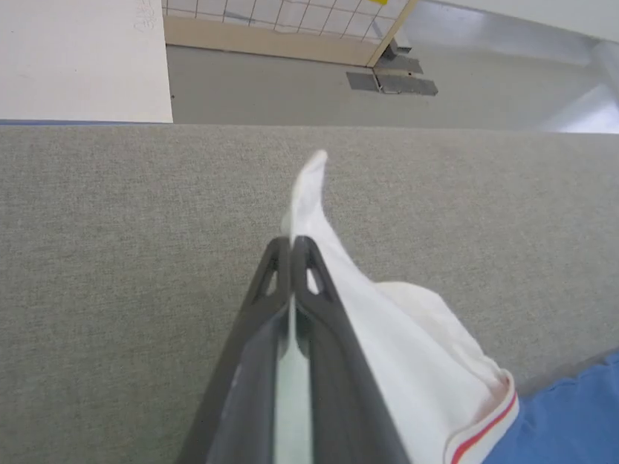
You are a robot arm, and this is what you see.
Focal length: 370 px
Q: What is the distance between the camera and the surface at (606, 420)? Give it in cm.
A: 22.3 centimeters
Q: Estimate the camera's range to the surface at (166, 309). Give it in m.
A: 0.160 meters
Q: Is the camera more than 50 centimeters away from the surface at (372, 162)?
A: No
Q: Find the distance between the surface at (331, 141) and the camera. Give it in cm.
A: 24.6 centimeters
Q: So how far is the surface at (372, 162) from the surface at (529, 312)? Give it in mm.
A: 138 millimeters
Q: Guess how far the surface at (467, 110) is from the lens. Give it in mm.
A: 908 millimeters
